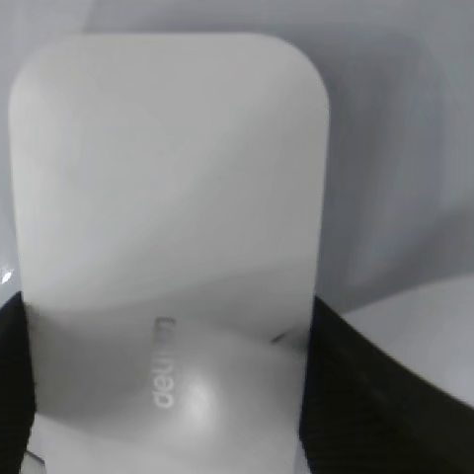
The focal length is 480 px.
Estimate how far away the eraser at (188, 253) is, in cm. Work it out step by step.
Physical size ~ 6.2 cm
Opposite edges: (19, 253), (318, 253)
Size in pixels = 318 - 19 = 299 px
Depth = focal length * physical size / size in pixels = 480 * 6.2 / 299 = 10.0 cm
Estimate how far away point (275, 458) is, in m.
0.114
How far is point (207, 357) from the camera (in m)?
0.107
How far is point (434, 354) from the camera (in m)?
0.131
